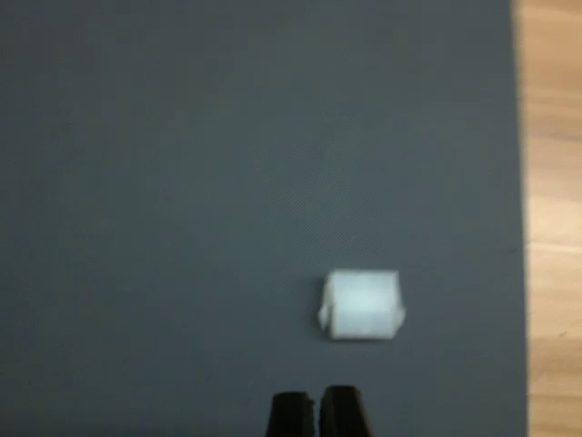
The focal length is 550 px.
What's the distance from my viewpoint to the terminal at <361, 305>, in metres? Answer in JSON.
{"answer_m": 0.204}
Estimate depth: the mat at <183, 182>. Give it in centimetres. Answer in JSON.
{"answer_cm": 21.5}
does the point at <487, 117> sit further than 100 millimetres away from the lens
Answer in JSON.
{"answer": true}
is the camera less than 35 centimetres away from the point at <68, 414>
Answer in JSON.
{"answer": true}
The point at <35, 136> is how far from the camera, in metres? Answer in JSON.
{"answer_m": 0.210}
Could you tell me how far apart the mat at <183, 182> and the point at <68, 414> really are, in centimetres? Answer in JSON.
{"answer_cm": 9.2}
